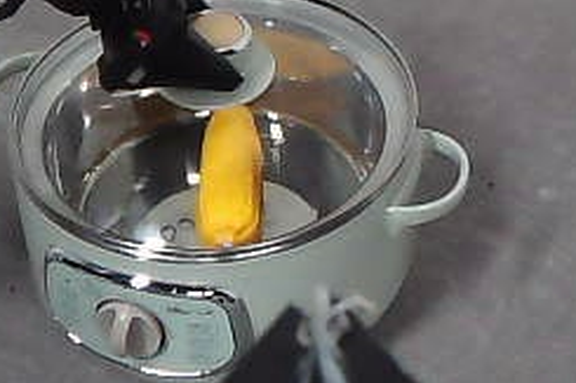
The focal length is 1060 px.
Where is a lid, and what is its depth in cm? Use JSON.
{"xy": [106, 158], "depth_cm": 69.3}
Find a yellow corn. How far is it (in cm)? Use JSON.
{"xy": [231, 146], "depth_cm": 65.4}
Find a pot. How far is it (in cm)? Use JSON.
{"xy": [170, 306], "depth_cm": 55.4}
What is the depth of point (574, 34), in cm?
89.3
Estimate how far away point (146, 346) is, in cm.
57.0
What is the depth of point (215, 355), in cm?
57.8
